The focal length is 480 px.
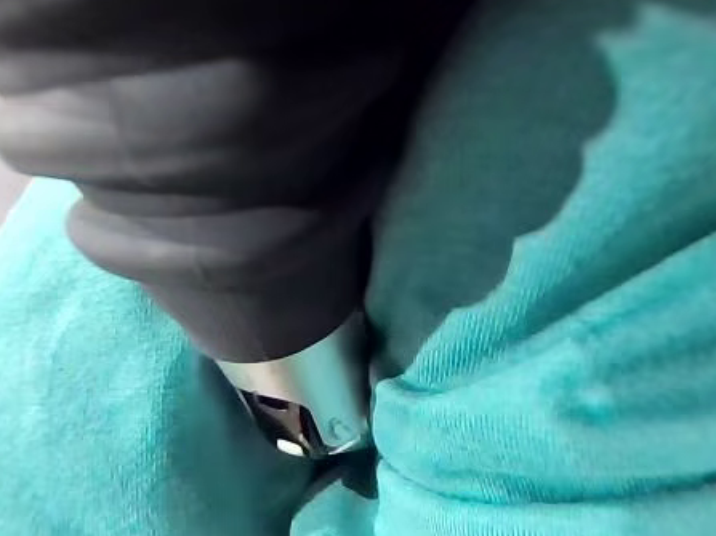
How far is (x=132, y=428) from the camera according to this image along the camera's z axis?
77 mm

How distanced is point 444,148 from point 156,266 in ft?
0.133

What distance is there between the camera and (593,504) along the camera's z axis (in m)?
0.061

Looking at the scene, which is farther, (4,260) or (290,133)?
(4,260)

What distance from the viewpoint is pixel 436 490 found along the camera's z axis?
0.072 meters

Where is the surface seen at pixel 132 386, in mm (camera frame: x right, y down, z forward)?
(-34, 18, 78)

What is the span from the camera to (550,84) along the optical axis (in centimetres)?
6.0

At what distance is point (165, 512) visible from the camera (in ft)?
0.262

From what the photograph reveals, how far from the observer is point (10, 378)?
8.2 cm

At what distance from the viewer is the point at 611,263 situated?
0.196ft

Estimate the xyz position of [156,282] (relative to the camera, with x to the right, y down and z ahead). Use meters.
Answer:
(-0.026, 0.002, 0.066)

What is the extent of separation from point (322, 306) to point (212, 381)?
0.025m

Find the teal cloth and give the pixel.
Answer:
[671,277]

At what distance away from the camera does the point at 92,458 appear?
80mm

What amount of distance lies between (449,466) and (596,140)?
4.9 centimetres

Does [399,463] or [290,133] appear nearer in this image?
[290,133]

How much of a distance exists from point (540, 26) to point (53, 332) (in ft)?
0.279
